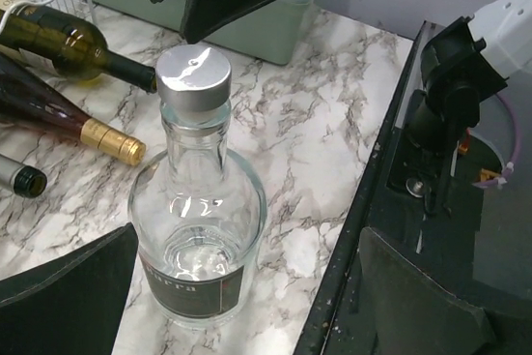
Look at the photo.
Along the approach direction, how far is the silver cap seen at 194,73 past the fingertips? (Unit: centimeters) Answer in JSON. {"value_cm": 5.9}
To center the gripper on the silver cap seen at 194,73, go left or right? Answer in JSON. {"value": "left"}
